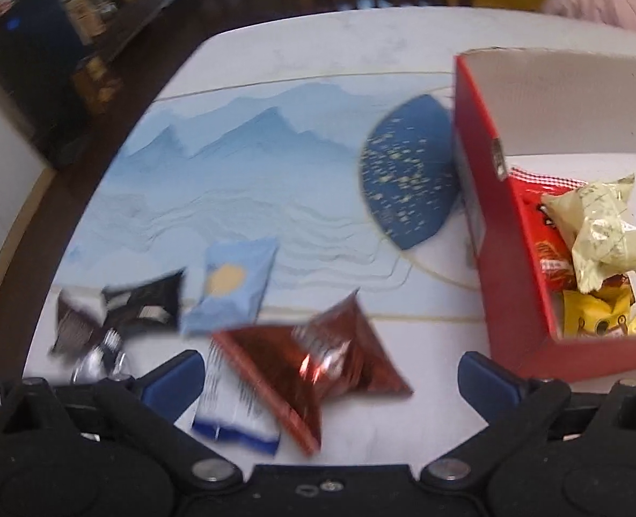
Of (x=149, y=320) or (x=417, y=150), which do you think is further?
(x=417, y=150)

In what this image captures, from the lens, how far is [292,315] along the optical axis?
0.29 meters

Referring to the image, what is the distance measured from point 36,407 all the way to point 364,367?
0.18 m

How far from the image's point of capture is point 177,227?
1.186 ft

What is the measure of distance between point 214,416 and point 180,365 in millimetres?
159

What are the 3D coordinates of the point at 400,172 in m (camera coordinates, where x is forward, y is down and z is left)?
(0.339, -0.075, -0.072)

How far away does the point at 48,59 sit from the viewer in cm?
160.3

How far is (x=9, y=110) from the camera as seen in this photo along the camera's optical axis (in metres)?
1.53

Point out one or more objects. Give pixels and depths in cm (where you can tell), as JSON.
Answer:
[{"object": "red box", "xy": [481, 228]}, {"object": "pale green packet", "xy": [599, 228], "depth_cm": 19.2}, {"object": "orange-red foil packet", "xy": [321, 368], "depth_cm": 20.6}]

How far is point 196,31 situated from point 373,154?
260.1 cm

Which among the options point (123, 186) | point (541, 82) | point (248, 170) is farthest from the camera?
point (123, 186)

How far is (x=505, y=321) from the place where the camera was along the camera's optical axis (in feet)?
0.68

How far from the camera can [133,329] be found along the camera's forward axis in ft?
1.02

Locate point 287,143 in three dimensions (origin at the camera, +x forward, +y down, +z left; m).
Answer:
(0.388, -0.114, 0.031)

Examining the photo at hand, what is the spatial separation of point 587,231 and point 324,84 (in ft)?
1.09

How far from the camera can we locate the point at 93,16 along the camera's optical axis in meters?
1.86

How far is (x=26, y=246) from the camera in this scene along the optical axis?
1.58 m

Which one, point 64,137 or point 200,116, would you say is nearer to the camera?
point 200,116
